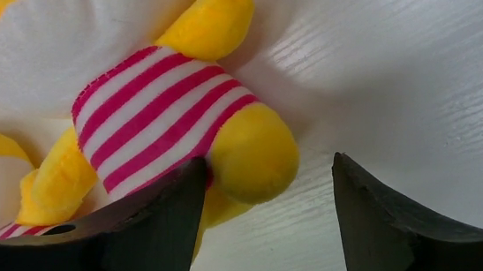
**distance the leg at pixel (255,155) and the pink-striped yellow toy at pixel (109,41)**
Around 76 mm

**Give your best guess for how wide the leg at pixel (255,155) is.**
Around 36 mm

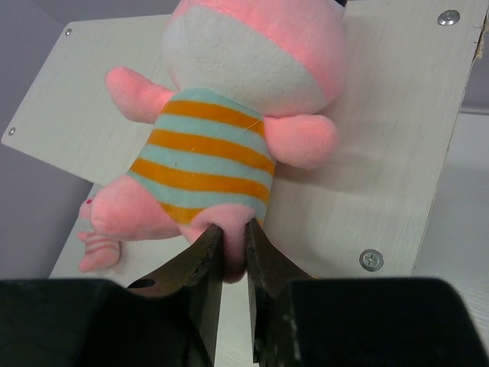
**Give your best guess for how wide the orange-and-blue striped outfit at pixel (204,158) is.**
Around 66 mm

